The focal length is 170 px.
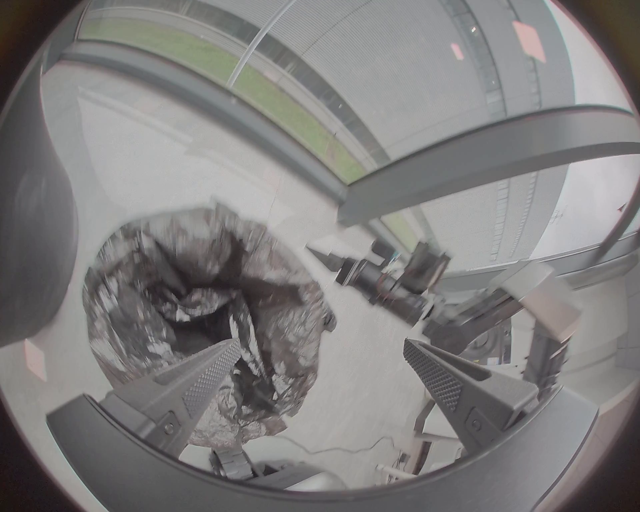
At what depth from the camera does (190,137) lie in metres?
0.320

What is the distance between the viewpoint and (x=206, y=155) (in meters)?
0.353

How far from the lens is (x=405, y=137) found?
1.524ft

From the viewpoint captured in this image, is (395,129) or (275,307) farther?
(395,129)

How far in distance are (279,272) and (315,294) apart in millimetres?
53

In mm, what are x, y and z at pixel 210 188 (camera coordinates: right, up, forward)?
(-263, 166, 357)

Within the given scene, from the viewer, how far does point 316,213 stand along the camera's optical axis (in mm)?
600

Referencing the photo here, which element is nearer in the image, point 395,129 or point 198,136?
point 198,136

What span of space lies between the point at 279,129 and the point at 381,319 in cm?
91.1

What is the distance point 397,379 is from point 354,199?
1.067 metres

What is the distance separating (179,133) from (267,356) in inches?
21.02

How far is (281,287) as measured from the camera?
0.216 m

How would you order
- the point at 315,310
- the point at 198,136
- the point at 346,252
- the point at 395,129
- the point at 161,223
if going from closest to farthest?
1. the point at 161,223
2. the point at 315,310
3. the point at 198,136
4. the point at 395,129
5. the point at 346,252

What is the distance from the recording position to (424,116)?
0.376 meters

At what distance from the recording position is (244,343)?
206 mm

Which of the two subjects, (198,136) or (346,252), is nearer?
(198,136)

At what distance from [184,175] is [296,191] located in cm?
33.4

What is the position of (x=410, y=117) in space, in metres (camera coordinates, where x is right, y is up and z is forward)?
(0.272, 0.419, 0.394)

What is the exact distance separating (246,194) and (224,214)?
12.58 inches

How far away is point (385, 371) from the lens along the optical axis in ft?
2.575

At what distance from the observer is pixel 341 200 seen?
2.171ft

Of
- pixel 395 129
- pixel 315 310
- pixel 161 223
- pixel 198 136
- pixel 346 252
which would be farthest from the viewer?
pixel 346 252

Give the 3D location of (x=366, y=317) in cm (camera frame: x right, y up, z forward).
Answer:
(20.3, -26.1, 71.9)
